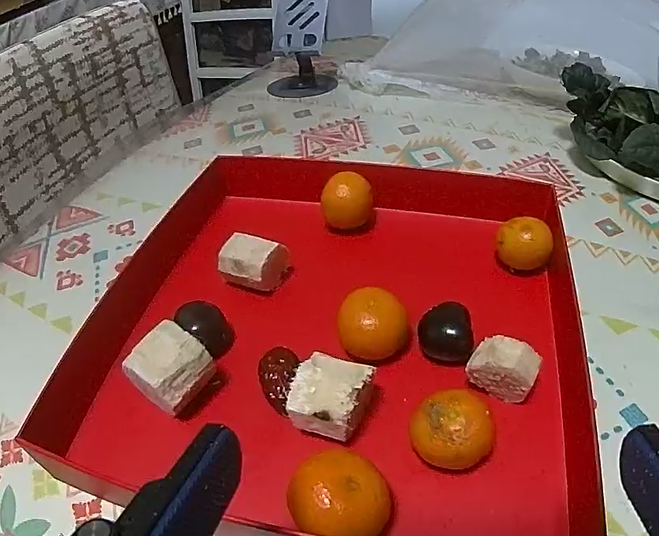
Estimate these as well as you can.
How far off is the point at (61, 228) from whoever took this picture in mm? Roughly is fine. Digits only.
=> 358
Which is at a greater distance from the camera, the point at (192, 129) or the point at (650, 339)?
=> point at (192, 129)
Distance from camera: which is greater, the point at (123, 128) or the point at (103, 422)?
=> point at (123, 128)
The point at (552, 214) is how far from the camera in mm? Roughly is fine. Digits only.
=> 271
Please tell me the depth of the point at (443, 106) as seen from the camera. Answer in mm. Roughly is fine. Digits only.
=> 481
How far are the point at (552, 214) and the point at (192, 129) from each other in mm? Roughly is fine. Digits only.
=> 364
